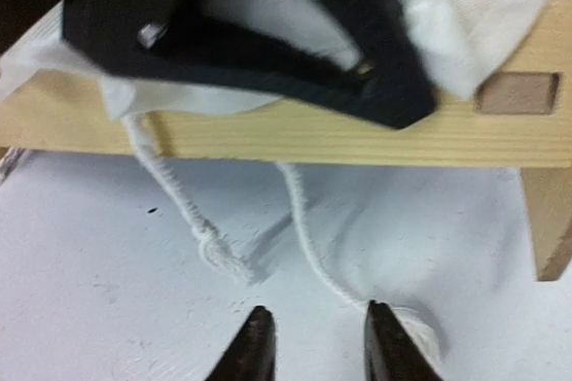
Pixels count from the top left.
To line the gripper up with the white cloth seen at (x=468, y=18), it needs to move 3.1cm to the right.
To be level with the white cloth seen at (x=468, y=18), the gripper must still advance 1.0cm.
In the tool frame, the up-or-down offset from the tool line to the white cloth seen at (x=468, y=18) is 8.1cm up.
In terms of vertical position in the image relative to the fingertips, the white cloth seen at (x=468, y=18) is further up.
